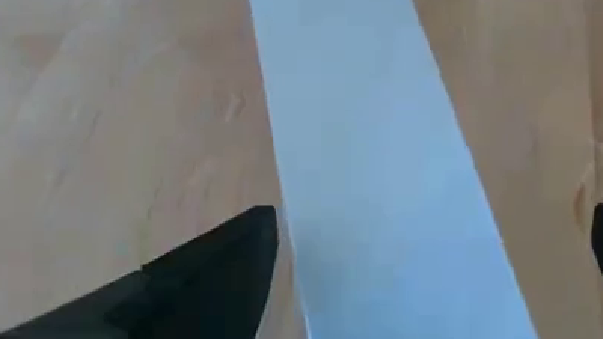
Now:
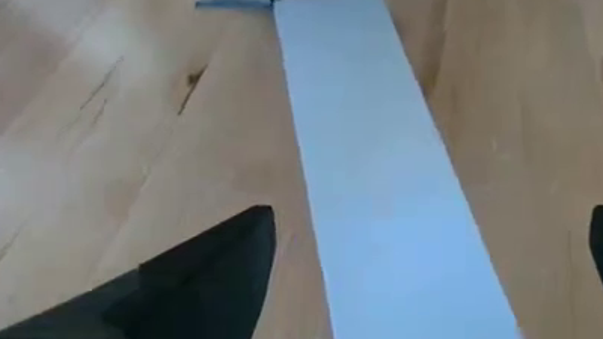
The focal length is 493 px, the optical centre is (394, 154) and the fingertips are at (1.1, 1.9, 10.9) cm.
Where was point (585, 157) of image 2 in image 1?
[559, 54]
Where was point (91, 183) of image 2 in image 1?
[0, 36]
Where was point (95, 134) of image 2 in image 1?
out of view
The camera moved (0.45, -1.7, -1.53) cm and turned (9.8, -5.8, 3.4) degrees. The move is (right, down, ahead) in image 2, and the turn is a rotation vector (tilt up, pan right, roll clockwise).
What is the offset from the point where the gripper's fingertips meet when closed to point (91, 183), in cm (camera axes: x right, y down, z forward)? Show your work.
In image 1: (0, 36)
Lens distortion: small
With the camera's turn undone = (0, 36) rotated by (-9.8, 5.8, -3.4) degrees = (80, 147)
Parallax in y = 147 − 183 = -36 px
Pixels from centre = 147 − 154 = -7 px
Depth = (focal length × move down − pixels from centre × move ahead) / parallax = (493 × (-1.7) − (-7) × (-1.53)) / (-36) = (-838.1 − 10.71) / (-36) = -848.81 / (-36) = 23.6 cm
Right of the camera ≈ -14.7 cm
Down from the camera ≈ 1.4 cm
Offset = (right, down, depth) − fingertips = (-14.7, 1.4, 23.6) − (1.1, 1.9, 10.9) = (-15.8, -0.5, 12.7) cm
Would the fingertips close on that exact spot? no
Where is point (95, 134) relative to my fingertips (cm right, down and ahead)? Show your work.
In image 1: out of view, so can't triangulate
Estimated depth ≈ 25.2 cm
Right of the camera ≈ -15.5 cm
Down from the camera ≈ -1.0 cm
Offset = (right, down, depth) − fingertips = (-15.5, -1.0, 25.2) − (1.1, 1.9, 10.9) = (-16.6, -2.9, 14.3) cm
Would the fingertips close on that exact spot? no
